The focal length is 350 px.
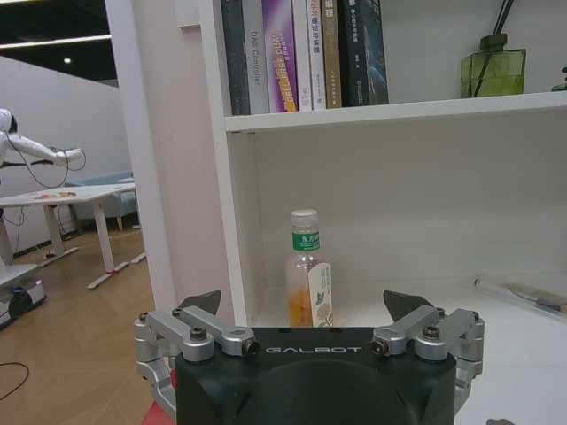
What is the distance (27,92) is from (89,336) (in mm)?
3139

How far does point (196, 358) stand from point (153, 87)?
683mm

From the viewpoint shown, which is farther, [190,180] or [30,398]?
[30,398]

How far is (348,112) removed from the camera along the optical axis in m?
0.454

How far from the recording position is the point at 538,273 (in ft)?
2.352

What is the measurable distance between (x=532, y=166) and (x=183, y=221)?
2.341 ft

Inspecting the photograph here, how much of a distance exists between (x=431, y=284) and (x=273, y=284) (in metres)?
0.327

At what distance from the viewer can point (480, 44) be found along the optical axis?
618 millimetres

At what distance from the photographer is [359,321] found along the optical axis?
1.933 ft

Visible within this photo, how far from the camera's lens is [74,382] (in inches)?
66.08

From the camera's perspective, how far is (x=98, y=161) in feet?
15.505

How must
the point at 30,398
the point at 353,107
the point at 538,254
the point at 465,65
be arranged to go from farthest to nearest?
the point at 30,398 > the point at 538,254 > the point at 465,65 > the point at 353,107

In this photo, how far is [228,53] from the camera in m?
0.492

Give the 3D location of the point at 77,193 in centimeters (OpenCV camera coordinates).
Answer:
(-189.5, -22.4, 316.8)

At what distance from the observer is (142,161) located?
2.376 feet

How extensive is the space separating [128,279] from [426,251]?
2791 mm

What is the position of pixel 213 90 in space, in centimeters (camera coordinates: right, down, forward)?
(-9.2, -16.4, 44.9)

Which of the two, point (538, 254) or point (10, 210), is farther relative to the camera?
point (10, 210)

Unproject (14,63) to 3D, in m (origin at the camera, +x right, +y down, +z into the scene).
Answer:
(-2.839, -1.628, 3.636)

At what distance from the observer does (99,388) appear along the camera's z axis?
64.09 inches

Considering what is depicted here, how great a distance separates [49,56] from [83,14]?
2.635ft

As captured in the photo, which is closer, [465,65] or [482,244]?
[465,65]

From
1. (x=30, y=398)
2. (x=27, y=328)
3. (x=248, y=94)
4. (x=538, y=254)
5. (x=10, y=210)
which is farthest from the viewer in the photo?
(x=10, y=210)
